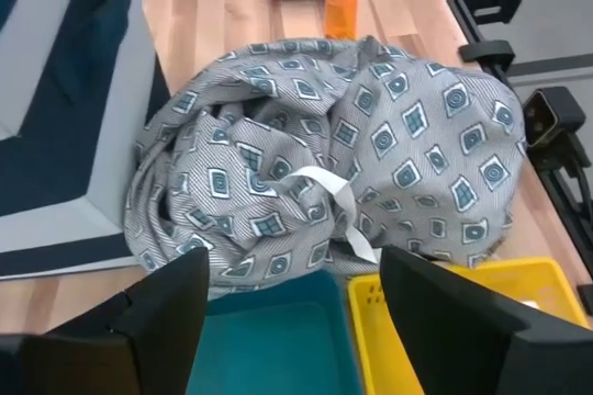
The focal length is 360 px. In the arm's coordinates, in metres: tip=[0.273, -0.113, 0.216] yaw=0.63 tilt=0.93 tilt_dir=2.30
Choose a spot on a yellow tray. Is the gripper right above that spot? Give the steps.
Yellow tray: pixel (529, 280)
Where the gripper would land: (315, 368)
Offset right in the picture ≈ 0.169 m
Offset up in the picture ≈ 0.052 m
Picture right, in the arm's axes = (cos(yaw), sin(yaw)) = (cos(0.63), sin(0.63)) = (0.808, 0.589)
Picture up, in the arm's axes = (-sin(yaw), cos(yaw)) = (-0.589, 0.808)
Move = offset right · picture right + offset up · picture up = 0.169 · (0.808, 0.589) + 0.052 · (-0.589, 0.808) = (0.106, 0.142) m
New position = tip + move = (0.273, -0.113) + (0.106, 0.142) = (0.379, 0.029) m
Length of the move = √(0.106² + 0.142²) = 0.177 m
Lined up (within 0.02 m)? 0.177 ≥ 0.02, so no
